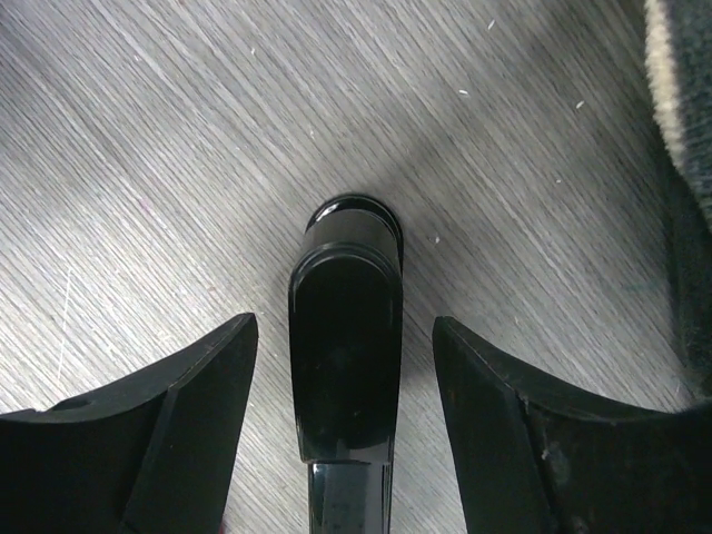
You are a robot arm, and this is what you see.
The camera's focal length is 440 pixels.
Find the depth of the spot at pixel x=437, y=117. 15.9 centimetres
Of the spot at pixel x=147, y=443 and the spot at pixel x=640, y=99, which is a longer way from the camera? the spot at pixel x=640, y=99
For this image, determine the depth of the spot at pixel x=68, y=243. 16.9 centimetres
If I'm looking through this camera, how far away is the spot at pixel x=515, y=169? 16.2 centimetres
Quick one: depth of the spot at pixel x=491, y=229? 16.5 centimetres
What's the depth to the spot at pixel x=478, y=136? 16.0 centimetres
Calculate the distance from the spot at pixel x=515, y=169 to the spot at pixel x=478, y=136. 1.9 centimetres
